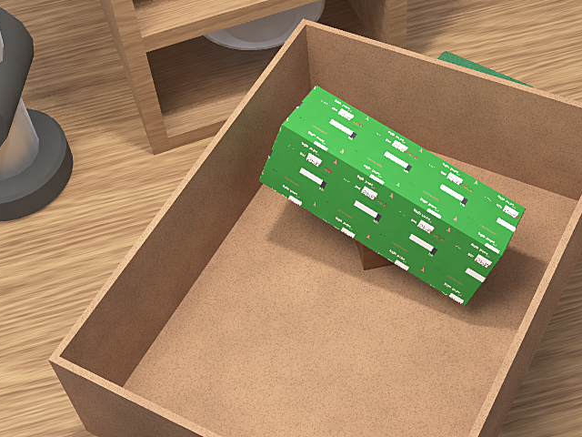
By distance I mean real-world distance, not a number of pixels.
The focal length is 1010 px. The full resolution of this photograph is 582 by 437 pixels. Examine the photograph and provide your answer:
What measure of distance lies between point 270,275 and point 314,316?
0.194 ft

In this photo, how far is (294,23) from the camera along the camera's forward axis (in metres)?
1.078

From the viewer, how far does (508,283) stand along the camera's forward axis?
88.3 cm

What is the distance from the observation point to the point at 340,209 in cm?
84.5

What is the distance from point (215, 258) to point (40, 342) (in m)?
0.174

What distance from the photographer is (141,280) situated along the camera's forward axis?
0.813 metres

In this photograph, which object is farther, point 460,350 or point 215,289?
point 215,289

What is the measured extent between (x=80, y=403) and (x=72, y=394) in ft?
0.040

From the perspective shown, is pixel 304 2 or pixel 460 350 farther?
pixel 304 2

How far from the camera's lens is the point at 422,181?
82.6 cm

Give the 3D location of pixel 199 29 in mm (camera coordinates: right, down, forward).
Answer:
(-82, -170, 908)

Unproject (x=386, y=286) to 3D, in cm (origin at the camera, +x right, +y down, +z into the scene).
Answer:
(8.4, 6.0, 89.1)

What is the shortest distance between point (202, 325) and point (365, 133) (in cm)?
21.9

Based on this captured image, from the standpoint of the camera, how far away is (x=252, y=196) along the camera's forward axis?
95.9cm

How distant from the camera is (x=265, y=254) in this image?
922 mm

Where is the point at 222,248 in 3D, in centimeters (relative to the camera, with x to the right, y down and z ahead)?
(-6.3, 2.8, 92.9)

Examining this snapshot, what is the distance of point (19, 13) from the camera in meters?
1.159

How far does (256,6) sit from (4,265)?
337 millimetres

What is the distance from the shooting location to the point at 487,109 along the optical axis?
2.950 feet

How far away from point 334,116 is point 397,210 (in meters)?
0.097
